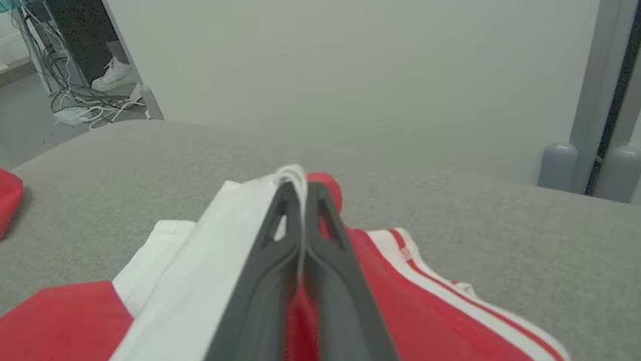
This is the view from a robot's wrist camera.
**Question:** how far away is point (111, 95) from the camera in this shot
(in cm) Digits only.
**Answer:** 177.9

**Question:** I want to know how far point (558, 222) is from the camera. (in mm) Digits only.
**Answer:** 251

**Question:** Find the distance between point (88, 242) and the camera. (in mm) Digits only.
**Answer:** 283

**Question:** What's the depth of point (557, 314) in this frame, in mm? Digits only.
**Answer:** 189

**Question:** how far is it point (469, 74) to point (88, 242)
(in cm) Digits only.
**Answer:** 48.4

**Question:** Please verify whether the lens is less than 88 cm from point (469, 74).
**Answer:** Yes.

